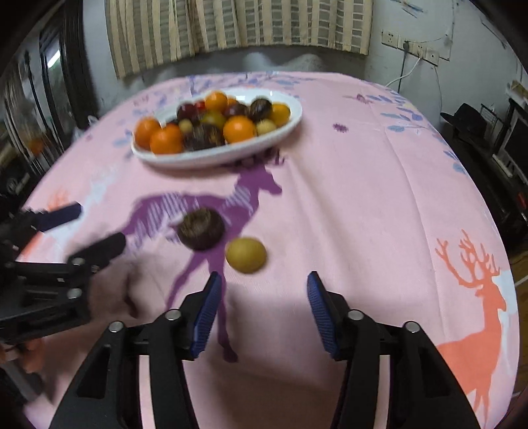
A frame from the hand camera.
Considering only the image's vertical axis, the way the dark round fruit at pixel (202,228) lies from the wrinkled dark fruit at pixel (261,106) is down.
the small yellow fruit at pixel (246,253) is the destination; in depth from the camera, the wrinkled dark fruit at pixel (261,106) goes closer
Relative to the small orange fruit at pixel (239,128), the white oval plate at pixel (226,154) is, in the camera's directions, 0.01 m to the left, 0.04 m down and 0.02 m back.
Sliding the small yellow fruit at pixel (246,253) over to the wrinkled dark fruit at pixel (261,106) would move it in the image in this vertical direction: up.
